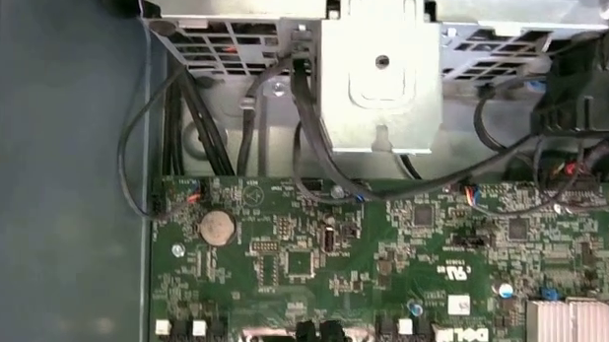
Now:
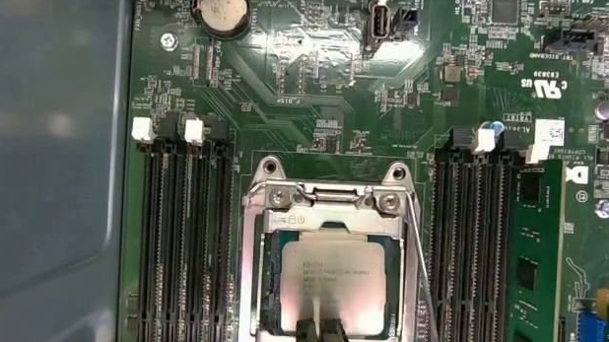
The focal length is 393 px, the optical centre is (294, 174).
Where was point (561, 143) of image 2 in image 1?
[467, 312]
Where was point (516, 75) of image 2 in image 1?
[433, 264]
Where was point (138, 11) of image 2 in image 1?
[155, 226]
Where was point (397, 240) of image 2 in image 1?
out of view
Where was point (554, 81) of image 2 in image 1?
[461, 267]
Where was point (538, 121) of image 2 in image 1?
[450, 297]
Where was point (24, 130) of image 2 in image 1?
out of view
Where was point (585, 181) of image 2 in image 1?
[486, 340]
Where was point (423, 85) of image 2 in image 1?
[364, 274]
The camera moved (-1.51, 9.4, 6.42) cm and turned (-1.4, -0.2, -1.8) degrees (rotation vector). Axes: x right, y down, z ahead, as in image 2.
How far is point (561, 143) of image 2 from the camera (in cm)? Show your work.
Match in image 1: (467, 312)
Lens distortion: small
Without the rotation = (467, 312) rotated by (1.4, 0.2, 1.8) degrees = (463, 307)
Parallax in y = 307 − 143 = 164 px
Pixels from centre = 307 − 174 = 133 px
Depth = (focal length × move down − pixels from centre × move ahead) ÷ parallax = (393 × 9.4 − 133 × 6.42) ÷ 164 = (3694.2 − 853.86) ÷ 164 = 2840.34 ÷ 164 = 17.3 cm
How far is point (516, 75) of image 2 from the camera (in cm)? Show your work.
Match in image 1: (433, 264)
Lens distortion: small
Without the rotation = (433, 264) rotated by (1.4, 0.2, 1.8) degrees = (431, 258)
Parallax in y = 258 − 75 = 183 px
Pixels from centre = 258 − 174 = 84 px
Depth = (focal length × move down − pixels from centre × move ahead) ÷ parallax = (393 × 9.4 − 84 × 6.42) ÷ 183 = (3694.2 − 539.28) ÷ 183 = 3154.92 ÷ 183 = 17.2 cm
